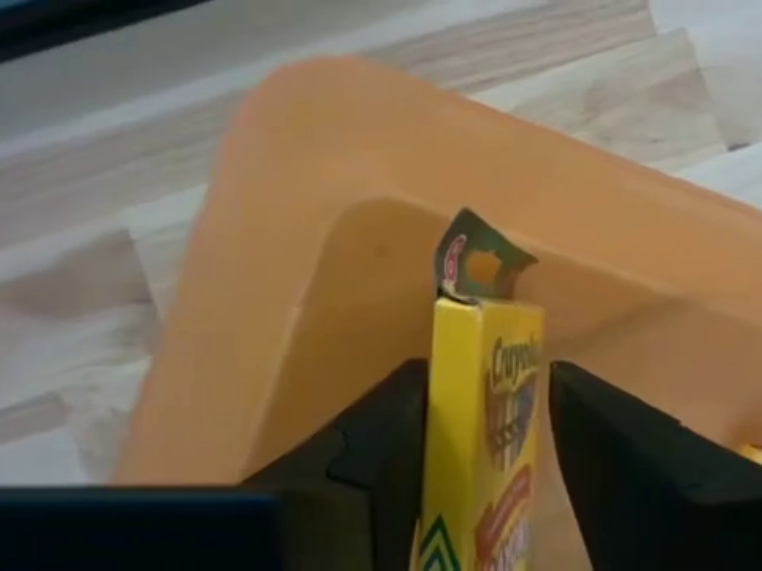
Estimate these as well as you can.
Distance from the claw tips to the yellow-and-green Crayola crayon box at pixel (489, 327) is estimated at 22 millimeters.
